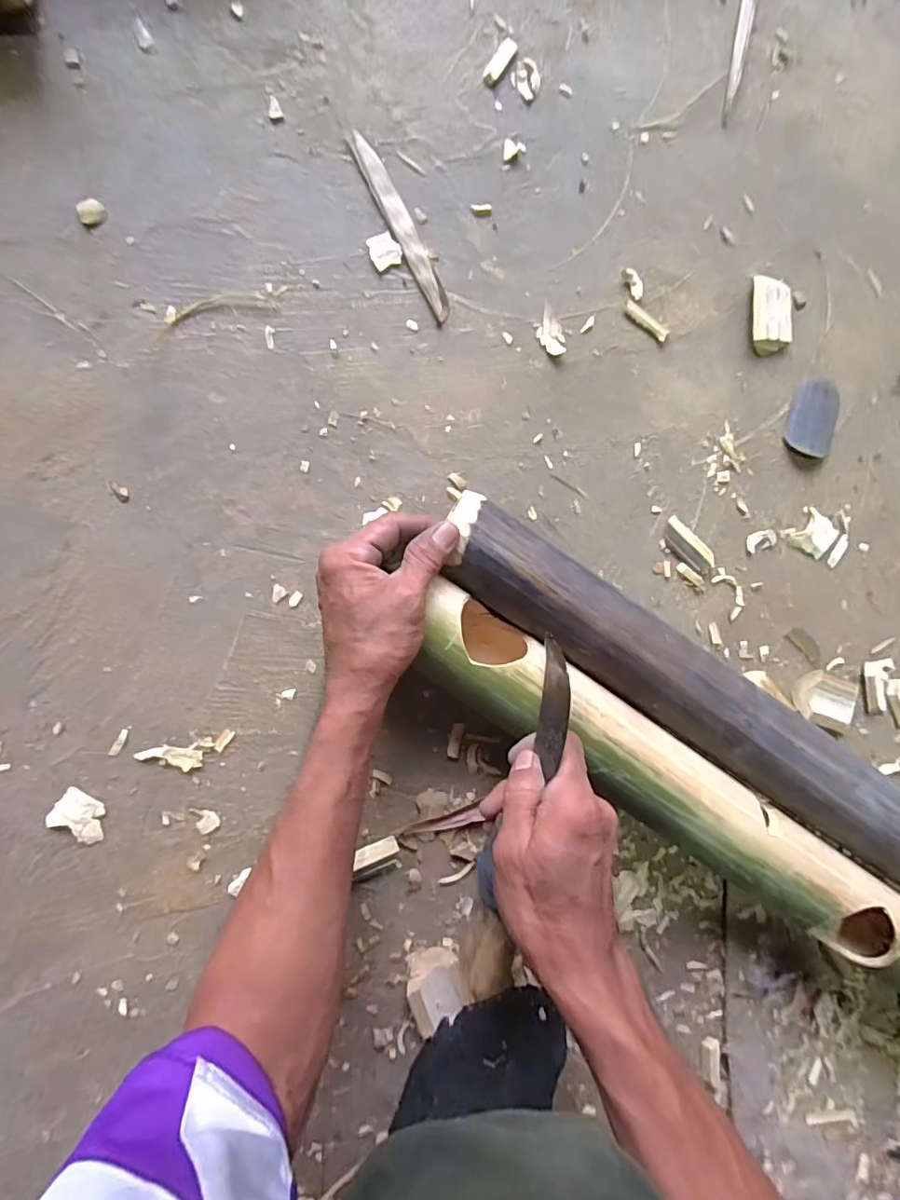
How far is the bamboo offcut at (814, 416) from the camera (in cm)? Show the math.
Edges: (822, 379), (802, 458)
Real size ~ 7.4 cm
Size in pixels = sqrt((822 - 802)**2 + (458 - 379)**2) = 81 px
Focal length ~ 530 px
Distance from the camera = focal length * real size / size in pixels = 530 * 7.4 / 81 = 48.4 cm
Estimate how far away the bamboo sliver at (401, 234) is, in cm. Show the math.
Edges: (353, 130), (447, 317)
Real size ~ 16.8 cm
Size in pixels = sqrt((447 - 353)**2 + (317 - 130)**2) = 209 px
Distance from the camera = focal length * real size / size in pixels = 530 * 16.8 / 209 = 42.6 cm
